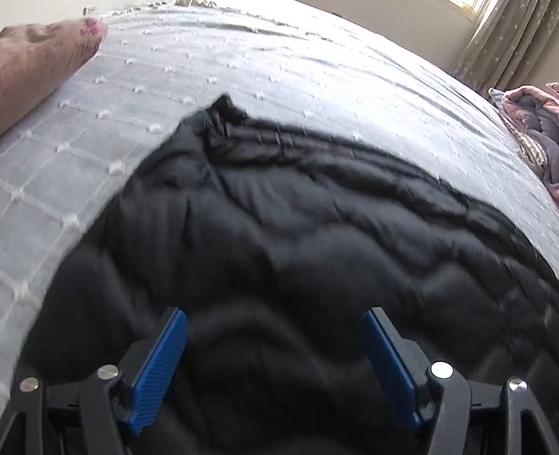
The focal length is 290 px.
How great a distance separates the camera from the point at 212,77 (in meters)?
0.38

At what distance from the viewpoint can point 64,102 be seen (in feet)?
0.89

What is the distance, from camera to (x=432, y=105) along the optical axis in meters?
0.62

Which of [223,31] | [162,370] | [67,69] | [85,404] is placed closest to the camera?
[85,404]

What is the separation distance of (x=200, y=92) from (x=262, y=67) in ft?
0.51

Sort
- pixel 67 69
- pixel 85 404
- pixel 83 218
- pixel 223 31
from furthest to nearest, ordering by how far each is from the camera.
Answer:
pixel 223 31
pixel 67 69
pixel 83 218
pixel 85 404

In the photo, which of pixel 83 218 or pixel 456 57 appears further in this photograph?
pixel 456 57

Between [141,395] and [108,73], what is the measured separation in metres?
0.44

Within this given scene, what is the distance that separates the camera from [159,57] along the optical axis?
0.39 m

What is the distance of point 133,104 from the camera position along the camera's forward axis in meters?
0.30

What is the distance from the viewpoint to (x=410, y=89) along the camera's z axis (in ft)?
2.09

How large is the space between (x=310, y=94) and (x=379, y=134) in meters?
0.12

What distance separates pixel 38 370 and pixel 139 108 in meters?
0.30

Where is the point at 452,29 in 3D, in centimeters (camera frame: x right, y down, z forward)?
(138.0, -159.5, 161.9)

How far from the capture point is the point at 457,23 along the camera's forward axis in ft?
5.14

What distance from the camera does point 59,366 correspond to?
0.346 ft

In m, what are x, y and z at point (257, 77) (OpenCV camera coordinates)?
(-0.033, -0.234, 0.411)

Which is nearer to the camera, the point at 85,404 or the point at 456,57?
the point at 85,404

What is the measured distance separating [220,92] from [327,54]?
0.38 metres

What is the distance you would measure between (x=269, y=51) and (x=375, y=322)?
55.5 centimetres

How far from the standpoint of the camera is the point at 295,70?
0.47 m

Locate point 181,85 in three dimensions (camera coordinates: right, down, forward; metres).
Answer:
(-0.131, -0.193, 0.346)
